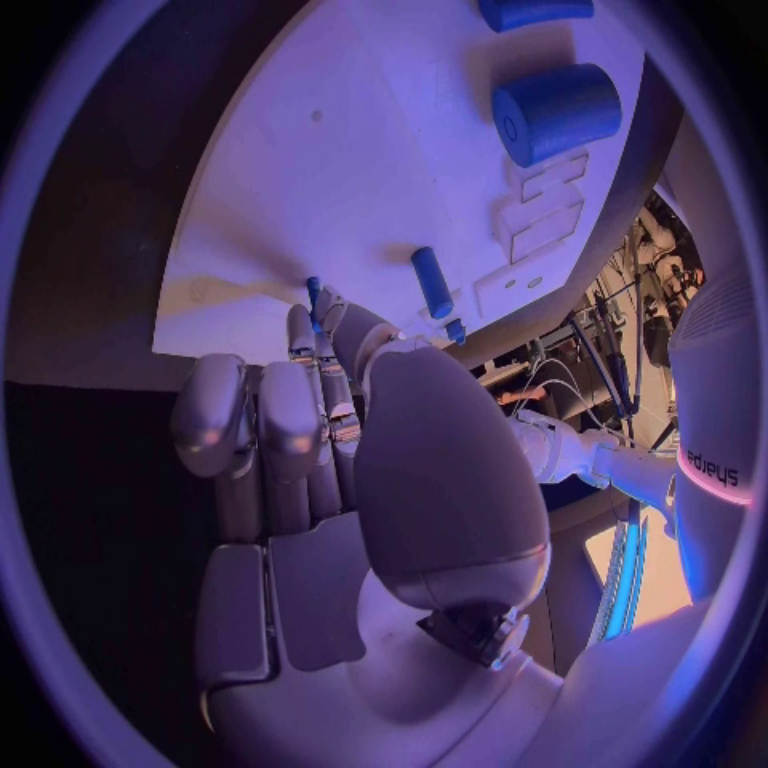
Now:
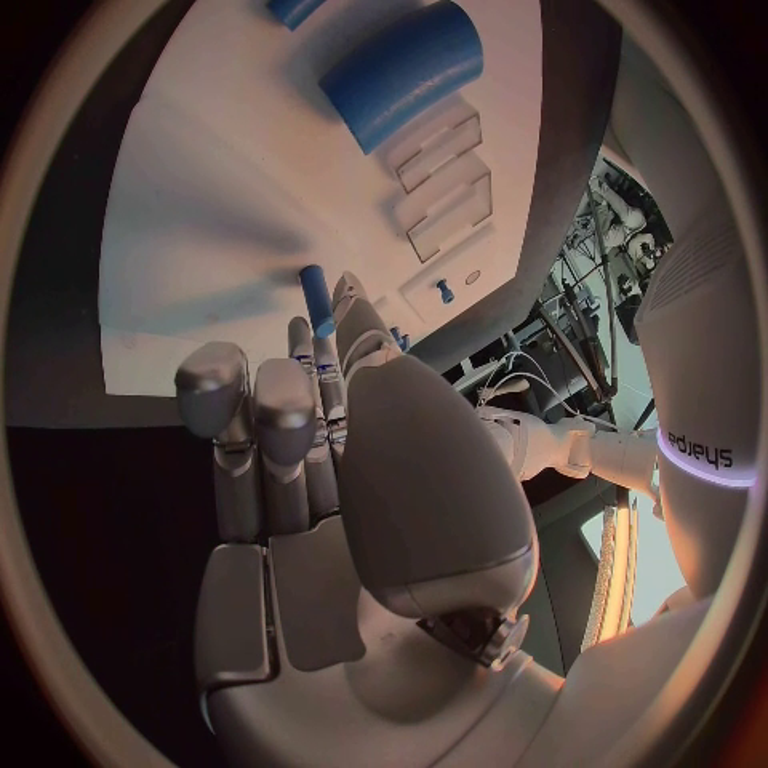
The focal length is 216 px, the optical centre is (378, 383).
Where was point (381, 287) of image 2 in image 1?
[460, 279]
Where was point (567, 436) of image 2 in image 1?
[592, 446]
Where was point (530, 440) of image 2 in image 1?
[562, 446]
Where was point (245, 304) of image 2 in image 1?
[345, 272]
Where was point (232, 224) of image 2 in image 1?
[369, 184]
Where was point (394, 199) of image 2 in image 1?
[502, 202]
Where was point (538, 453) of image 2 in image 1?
[566, 459]
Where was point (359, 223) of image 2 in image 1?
[471, 217]
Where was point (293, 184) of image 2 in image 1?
[436, 165]
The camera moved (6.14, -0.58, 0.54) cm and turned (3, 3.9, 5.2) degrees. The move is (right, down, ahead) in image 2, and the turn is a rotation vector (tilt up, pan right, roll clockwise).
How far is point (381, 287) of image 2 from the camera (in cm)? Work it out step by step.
Match in image 1: (460, 279)
Lens distortion: too large to triangulate
Estimated depth: about 20.3 cm
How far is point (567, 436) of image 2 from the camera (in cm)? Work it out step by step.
Match in image 1: (592, 446)
Lens distortion: too large to triangulate
Estimated depth: about 38.7 cm
